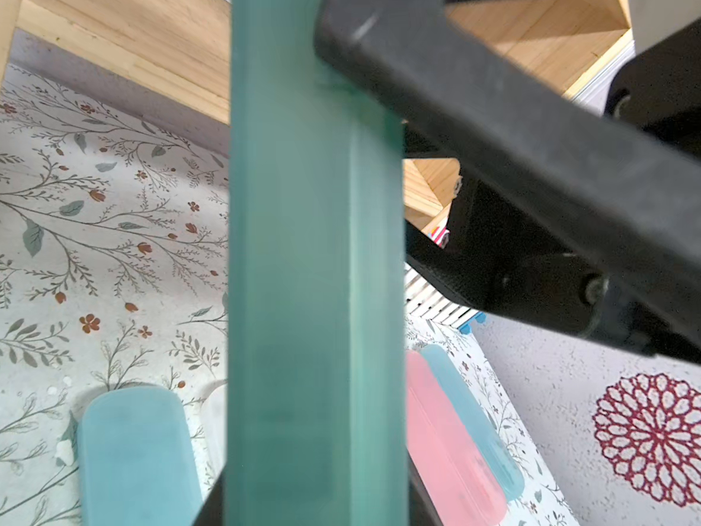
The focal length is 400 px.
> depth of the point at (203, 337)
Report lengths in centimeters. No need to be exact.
38 cm
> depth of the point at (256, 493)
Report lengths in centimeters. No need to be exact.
5 cm
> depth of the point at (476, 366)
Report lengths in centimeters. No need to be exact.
75 cm
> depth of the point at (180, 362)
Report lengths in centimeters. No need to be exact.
35 cm
